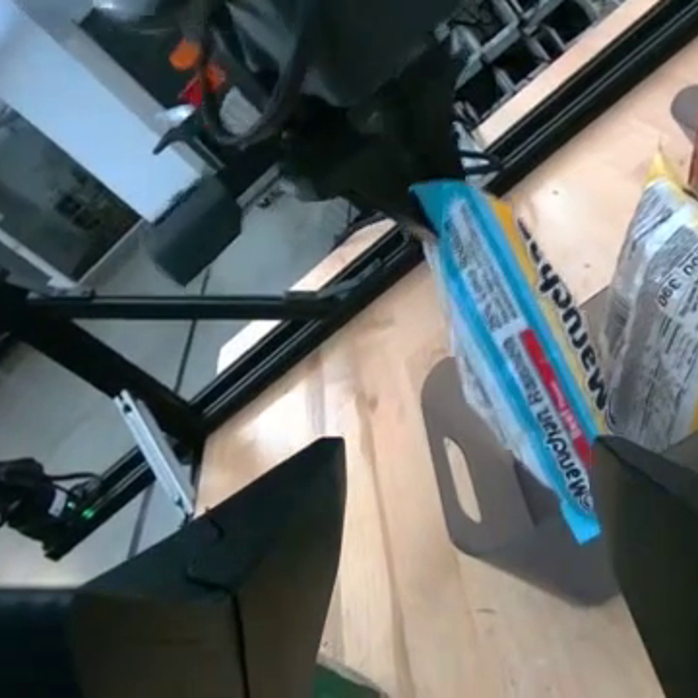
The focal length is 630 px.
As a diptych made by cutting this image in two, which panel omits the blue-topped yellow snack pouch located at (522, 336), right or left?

left

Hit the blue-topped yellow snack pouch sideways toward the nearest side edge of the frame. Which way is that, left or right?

right

